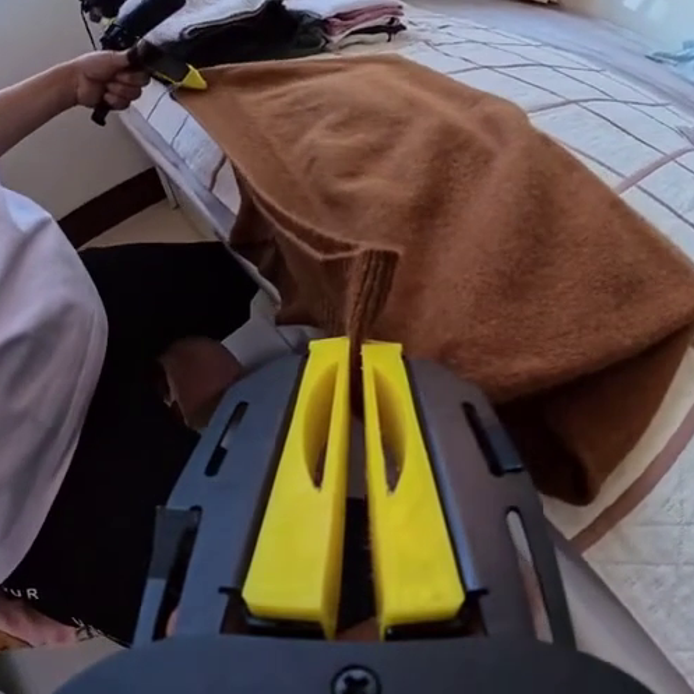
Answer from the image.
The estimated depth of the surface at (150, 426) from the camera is 321 mm.
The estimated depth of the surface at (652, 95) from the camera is 636 mm.
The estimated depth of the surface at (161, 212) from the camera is 1385 mm.
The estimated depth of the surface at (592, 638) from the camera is 199 mm.
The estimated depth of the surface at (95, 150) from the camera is 1137 mm.
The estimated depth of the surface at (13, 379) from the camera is 215 mm.
